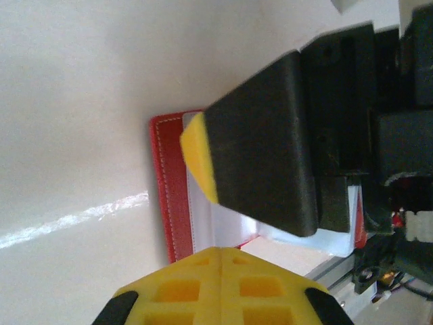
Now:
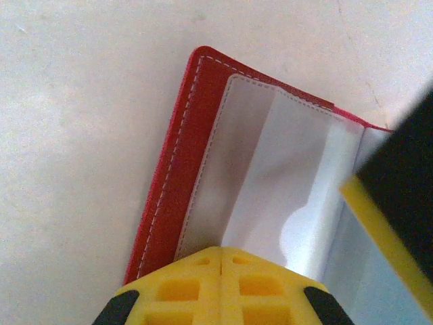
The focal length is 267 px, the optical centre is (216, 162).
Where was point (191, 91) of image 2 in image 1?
moved
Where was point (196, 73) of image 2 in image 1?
moved
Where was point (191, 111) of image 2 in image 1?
moved
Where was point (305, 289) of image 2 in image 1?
on the gripper
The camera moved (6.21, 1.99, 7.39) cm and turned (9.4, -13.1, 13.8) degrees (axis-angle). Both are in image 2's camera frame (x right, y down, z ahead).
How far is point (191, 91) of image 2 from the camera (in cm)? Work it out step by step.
Same point in image 1: it moved, so can't triangulate
Depth ≈ 9.3 cm
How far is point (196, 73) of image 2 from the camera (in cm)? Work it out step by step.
Same point in image 1: it moved, so can't triangulate
Depth ≈ 9.4 cm
